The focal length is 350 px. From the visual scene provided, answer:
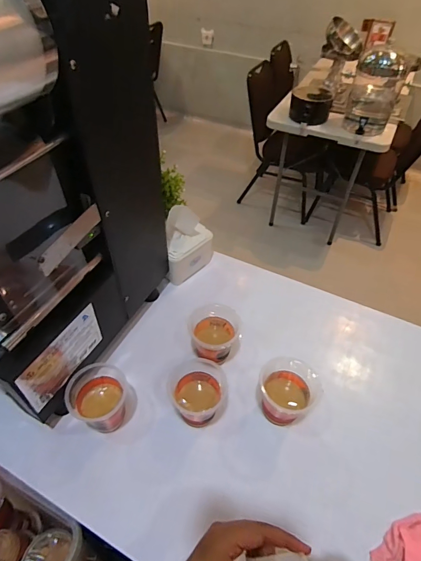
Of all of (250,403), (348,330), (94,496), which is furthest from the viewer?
(348,330)

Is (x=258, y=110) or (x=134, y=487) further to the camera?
(x=258, y=110)

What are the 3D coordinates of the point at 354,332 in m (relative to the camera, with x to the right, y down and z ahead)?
(0.295, 0.105, 0.731)

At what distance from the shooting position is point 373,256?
2.20m

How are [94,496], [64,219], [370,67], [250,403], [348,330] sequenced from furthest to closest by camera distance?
[370,67], [348,330], [250,403], [94,496], [64,219]

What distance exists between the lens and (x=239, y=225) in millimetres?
2248

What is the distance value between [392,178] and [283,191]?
0.64 meters

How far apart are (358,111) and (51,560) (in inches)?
71.73

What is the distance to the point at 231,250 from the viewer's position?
2053 mm

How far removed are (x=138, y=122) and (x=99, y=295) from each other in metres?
0.27

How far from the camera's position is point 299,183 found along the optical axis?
2.16m

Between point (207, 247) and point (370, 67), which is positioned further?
point (370, 67)

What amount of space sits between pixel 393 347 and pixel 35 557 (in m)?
0.75

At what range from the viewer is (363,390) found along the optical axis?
0.65m

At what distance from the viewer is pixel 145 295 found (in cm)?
71.4

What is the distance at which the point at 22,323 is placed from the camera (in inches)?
17.87

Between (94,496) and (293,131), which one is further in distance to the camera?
(293,131)

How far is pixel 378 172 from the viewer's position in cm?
216.8

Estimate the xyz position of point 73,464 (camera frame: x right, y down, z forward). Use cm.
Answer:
(-22.2, 29.7, 56.7)

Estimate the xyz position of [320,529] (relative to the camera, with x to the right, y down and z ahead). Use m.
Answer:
(0.154, 0.350, 0.503)

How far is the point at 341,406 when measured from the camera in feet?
2.04

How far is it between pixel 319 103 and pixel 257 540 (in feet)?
5.91

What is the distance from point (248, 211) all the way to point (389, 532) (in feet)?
6.78
